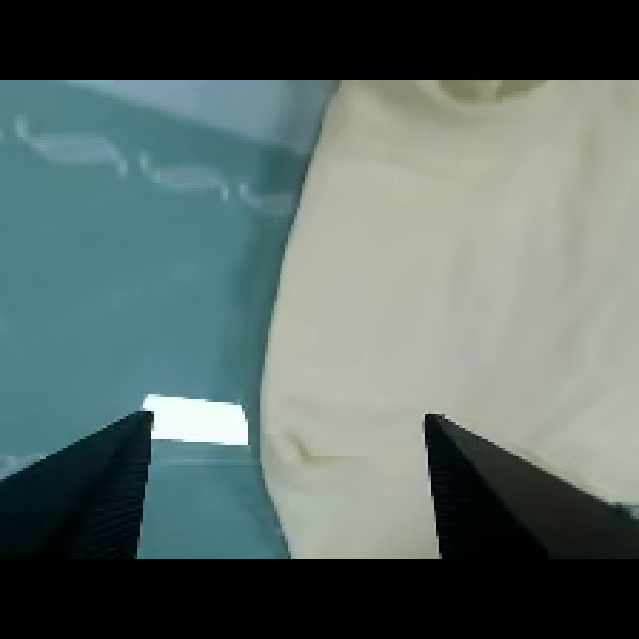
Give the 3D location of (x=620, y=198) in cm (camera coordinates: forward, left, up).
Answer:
(32.1, -15.1, 6.2)

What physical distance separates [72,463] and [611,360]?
36.2cm

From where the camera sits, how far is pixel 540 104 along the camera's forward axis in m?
0.272

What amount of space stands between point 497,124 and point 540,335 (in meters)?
0.122

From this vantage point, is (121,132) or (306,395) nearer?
(121,132)

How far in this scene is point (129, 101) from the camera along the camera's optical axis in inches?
7.81

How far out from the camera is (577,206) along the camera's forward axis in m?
0.311

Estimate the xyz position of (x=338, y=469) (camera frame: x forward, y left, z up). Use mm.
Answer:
(320, -19, -65)

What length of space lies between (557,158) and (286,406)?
6.13 inches

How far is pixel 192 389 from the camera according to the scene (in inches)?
10.25

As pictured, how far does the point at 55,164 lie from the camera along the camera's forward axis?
0.647 ft

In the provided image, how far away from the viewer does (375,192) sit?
25.6cm

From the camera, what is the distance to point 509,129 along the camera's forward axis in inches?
10.70

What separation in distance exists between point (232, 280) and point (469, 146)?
0.352ft

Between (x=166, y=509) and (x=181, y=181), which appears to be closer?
(x=181, y=181)

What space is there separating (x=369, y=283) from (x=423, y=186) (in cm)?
4.3

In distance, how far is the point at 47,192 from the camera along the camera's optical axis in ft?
0.657

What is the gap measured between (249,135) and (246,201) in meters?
0.022

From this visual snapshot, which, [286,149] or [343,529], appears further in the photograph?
[343,529]

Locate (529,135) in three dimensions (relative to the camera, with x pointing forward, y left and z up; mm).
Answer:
(277, -94, 79)

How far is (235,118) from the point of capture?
215 mm
